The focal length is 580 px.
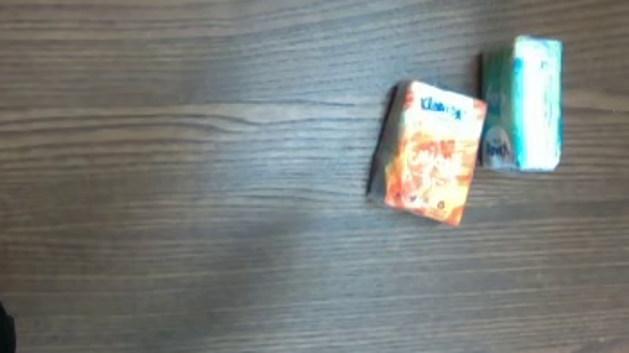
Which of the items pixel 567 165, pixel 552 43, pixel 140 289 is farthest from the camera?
pixel 567 165

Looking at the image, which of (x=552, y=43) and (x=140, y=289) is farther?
(x=140, y=289)

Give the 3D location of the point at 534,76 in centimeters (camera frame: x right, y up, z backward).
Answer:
(12.3, 5.6, -31.9)

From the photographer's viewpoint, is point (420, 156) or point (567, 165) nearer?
point (420, 156)

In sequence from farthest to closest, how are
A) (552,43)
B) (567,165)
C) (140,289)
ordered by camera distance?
(567,165) > (140,289) > (552,43)

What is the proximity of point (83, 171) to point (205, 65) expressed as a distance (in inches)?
3.64

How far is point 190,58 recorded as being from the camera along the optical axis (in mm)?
342

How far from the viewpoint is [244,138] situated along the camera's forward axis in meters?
0.348

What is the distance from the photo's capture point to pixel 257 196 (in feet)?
1.147

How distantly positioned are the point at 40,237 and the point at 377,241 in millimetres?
195

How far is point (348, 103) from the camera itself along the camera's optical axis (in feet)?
1.166

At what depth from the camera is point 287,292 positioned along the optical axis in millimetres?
354

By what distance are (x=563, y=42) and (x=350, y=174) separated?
0.549 ft

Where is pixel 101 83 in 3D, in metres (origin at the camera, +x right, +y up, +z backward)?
(-0.124, 0.054, -0.336)

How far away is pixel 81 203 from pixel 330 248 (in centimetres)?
14.7

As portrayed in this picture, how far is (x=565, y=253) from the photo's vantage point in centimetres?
37.7

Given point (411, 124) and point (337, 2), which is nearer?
point (411, 124)

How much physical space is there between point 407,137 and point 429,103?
0.024 metres

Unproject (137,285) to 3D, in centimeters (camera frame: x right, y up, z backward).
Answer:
(-10.2, -6.2, -34.2)

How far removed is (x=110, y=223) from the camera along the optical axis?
0.339 meters

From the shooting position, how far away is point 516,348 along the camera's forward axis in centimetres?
37.4

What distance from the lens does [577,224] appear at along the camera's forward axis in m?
0.378

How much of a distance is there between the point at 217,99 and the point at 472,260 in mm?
186
